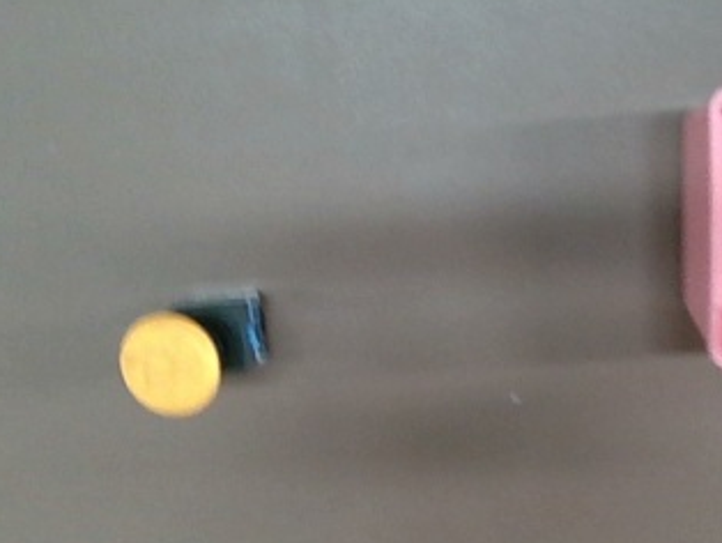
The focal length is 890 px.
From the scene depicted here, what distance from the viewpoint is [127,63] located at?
1.350 feet

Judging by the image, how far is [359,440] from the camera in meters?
0.431

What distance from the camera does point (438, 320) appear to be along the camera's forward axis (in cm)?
41.8

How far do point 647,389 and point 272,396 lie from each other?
181mm

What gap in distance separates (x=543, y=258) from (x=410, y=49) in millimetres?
110

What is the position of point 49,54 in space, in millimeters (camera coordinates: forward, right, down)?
(414, -133, -92)

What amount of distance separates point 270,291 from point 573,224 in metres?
0.144

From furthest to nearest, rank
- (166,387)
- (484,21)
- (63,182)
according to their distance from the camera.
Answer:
(63,182), (484,21), (166,387)

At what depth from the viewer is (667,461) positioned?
419 mm

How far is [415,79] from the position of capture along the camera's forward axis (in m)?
0.401

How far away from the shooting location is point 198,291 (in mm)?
426

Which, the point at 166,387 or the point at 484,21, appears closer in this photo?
the point at 166,387

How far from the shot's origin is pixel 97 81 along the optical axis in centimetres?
41.4

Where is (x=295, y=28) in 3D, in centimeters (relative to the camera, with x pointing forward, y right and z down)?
(40.2, -2.7, -10.3)

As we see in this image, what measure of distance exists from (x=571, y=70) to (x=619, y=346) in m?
0.128

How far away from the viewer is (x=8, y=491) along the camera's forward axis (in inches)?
17.79

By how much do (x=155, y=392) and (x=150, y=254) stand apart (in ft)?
0.304

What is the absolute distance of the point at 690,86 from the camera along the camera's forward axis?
39.0 cm

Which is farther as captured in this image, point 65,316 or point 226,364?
point 65,316

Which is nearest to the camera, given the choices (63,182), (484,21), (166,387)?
(166,387)

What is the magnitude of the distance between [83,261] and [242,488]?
5.15 inches

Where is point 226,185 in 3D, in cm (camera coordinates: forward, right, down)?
(41.6, -5.9, -3.8)

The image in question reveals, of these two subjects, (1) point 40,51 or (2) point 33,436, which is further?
(2) point 33,436
